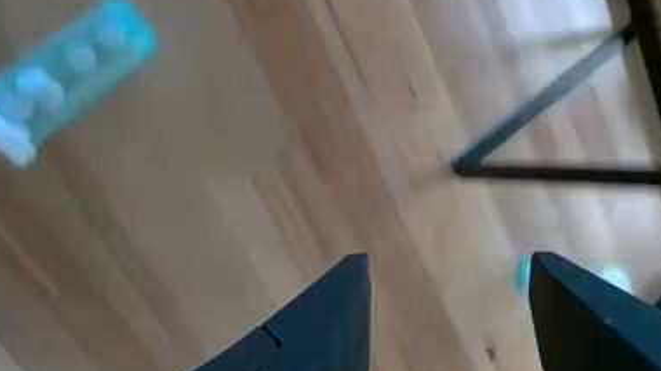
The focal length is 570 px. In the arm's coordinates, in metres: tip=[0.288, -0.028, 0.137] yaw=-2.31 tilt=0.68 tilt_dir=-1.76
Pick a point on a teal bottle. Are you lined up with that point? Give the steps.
Teal bottle: at (58, 77)
Where the gripper would land if it went straight down: (225, 214)
Error right in the image ≈ -0.061 m
Error up in the image ≈ 0.050 m
Image right, in the arm's axes = (cos(yaw), sin(yaw)) = (cos(-2.31), sin(-2.31)) = (-0.674, -0.739)
Image up, in the arm's axes = (-sin(yaw), cos(yaw)) = (0.739, -0.674)
Move = error right × image right + error up × image up = -0.061 × (-0.674, -0.739) + 0.050 × (0.739, -0.674) = (0.078, 0.011) m
Goal = tip + move = (0.288, -0.028) + (0.078, 0.011) = (0.366, -0.017) m
Length of the move = √(0.078² + 0.011²) = 0.079 m
Lined up (within 0.02 m)? 0.079 ≥ 0.02, so no
